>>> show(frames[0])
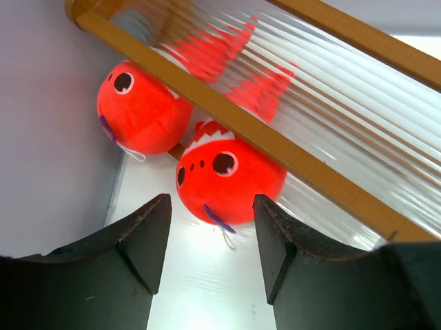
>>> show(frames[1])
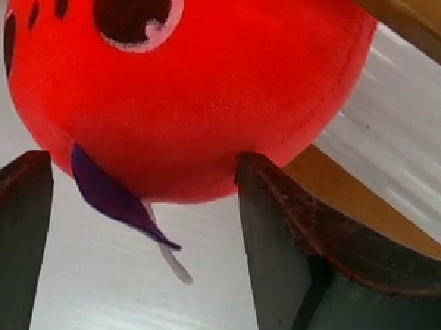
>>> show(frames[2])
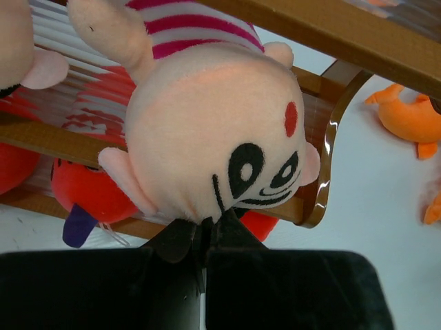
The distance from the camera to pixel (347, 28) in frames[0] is 9.0 inches.
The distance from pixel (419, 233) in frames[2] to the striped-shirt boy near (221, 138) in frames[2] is 18.9 inches.
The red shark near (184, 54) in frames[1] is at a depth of 5.3 inches.
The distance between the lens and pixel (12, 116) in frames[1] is 10.3 inches.
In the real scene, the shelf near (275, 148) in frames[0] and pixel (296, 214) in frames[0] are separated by 6.2 inches, point to point.
